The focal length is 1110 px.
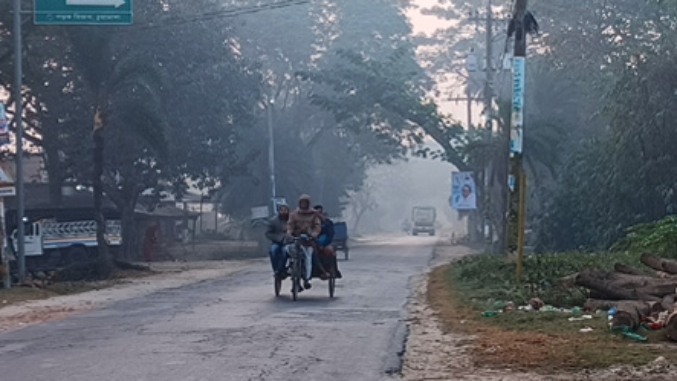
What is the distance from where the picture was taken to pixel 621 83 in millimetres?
36063

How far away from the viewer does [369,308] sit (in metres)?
17.9

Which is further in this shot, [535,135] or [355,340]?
[535,135]

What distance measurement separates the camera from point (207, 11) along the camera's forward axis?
52.8 m

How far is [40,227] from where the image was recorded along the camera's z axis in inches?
1560

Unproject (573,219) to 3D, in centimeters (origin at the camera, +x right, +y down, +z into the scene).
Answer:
(846, 105, 4038)

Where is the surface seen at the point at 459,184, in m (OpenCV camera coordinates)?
(5.68, -0.28, 52.77)

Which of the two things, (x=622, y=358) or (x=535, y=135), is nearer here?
(x=622, y=358)

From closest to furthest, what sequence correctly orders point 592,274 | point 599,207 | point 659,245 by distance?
point 592,274 → point 659,245 → point 599,207

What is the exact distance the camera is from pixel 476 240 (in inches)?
2784

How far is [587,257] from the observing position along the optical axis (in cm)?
2435

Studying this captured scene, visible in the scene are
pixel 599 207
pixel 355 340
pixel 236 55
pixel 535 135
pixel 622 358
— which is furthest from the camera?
pixel 236 55

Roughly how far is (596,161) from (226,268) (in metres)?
13.1

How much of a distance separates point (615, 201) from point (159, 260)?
2106cm

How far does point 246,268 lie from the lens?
1441 inches

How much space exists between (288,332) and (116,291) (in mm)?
12626

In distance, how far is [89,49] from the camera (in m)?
38.1

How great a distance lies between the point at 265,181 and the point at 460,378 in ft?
194

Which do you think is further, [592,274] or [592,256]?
[592,256]

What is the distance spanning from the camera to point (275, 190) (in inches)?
2593

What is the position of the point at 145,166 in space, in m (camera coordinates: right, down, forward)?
(-8.32, -1.06, 47.91)

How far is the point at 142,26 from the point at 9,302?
23.1 metres

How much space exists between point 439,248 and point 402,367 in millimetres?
49858
